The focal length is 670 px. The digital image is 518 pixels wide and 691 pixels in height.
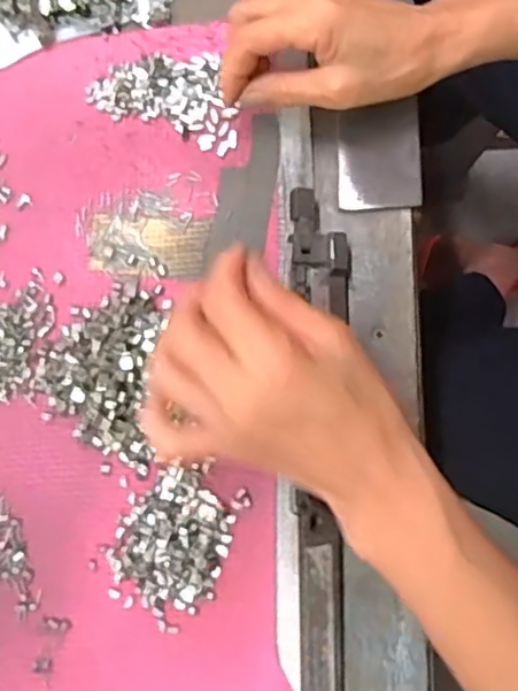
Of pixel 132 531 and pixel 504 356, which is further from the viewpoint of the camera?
pixel 504 356

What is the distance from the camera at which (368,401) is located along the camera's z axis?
0.308 metres

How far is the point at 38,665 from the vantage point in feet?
1.389

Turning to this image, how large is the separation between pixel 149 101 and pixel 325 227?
138mm

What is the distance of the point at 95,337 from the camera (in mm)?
410

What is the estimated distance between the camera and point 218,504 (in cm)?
40.0

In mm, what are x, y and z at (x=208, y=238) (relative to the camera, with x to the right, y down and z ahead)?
(-30, -67, 403)

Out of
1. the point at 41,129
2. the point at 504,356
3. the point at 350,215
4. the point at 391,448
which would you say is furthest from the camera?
the point at 504,356

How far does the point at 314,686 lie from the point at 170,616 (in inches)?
3.27

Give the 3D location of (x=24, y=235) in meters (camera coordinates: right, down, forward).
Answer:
(-0.146, -0.073, 0.432)

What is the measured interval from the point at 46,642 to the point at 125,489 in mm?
88

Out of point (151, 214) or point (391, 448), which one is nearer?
point (391, 448)

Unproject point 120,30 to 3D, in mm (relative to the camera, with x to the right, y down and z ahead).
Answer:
(-94, -211, 422)

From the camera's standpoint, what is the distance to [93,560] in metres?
0.417

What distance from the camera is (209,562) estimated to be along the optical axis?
39.8cm

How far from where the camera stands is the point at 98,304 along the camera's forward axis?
0.416m

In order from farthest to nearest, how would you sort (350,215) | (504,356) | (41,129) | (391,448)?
(504,356), (41,129), (350,215), (391,448)

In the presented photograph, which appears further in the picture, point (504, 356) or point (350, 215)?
point (504, 356)

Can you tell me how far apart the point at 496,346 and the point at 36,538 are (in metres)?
0.392

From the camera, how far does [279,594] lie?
0.391m

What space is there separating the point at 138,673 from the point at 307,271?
0.744 ft

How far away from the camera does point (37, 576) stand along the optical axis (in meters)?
0.425

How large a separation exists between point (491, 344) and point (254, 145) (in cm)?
31.9
